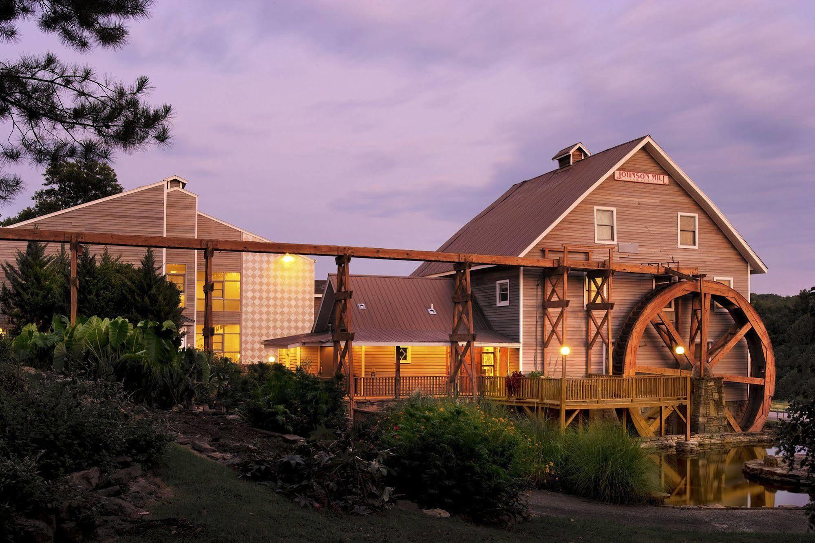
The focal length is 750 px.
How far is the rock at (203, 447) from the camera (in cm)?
1115.6
